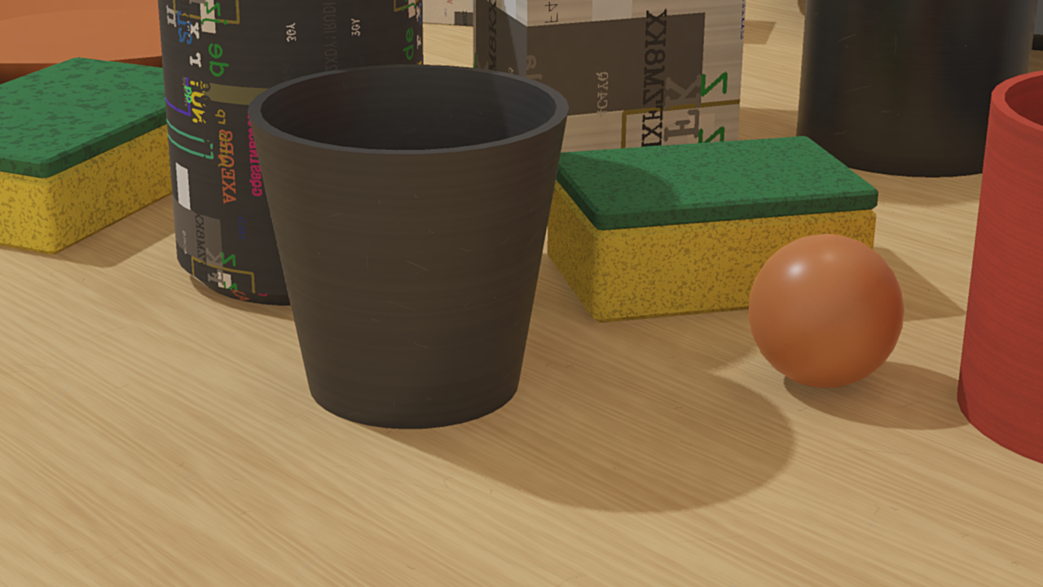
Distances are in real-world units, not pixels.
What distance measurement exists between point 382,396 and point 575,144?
0.223 meters

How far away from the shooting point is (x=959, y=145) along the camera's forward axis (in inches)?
23.76

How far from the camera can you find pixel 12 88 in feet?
1.937

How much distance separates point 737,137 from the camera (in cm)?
64.1

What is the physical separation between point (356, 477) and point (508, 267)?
62 mm

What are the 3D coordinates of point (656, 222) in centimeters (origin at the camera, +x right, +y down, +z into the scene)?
(3.8, -2.0, 47.4)

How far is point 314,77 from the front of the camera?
44.2cm

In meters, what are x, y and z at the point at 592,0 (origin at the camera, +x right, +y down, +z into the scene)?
(0.025, -0.103, 0.600)

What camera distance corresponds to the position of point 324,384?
1.398 feet

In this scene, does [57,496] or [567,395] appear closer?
[57,496]

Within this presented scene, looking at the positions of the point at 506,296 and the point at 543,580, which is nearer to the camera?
the point at 543,580

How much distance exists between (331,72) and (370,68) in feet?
0.035

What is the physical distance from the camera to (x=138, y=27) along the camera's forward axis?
2.587 ft

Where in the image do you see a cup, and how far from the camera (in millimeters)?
(411, 232), 393 millimeters

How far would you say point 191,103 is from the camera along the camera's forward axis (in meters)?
0.475

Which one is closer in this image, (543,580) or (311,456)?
(543,580)

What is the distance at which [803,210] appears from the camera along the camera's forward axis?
484 mm

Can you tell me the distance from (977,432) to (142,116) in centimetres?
29.0
